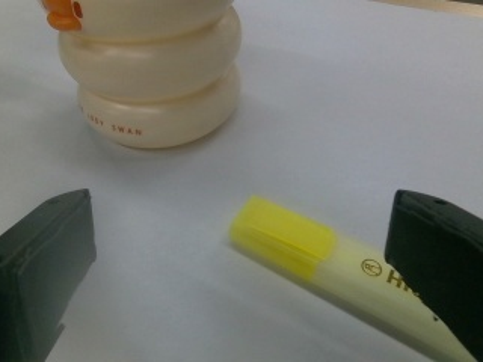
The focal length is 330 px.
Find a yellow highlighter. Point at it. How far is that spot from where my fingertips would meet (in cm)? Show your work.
Where the fingertips would meet: at (234, 205), depth ~ 11.2 cm
Yellow highlighter: at (331, 264), depth ~ 12.6 cm
Forward = object depth - fingertip depth = 12.6 - 11.2 = 1.4 cm
Right of the fingertips ~ 3.8 cm
Down from the fingertips ~ 2.4 cm
Straight-line distance = sqrt(forward**2 + right**2 + down**2) = sqrt(1.4**2 + 3.8**2 + 2.4**2) = 4.7 cm
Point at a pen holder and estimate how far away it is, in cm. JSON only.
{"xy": [148, 50], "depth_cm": 15.0}
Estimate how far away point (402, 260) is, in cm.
8.4
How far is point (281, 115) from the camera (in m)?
0.214
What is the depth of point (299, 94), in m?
0.230
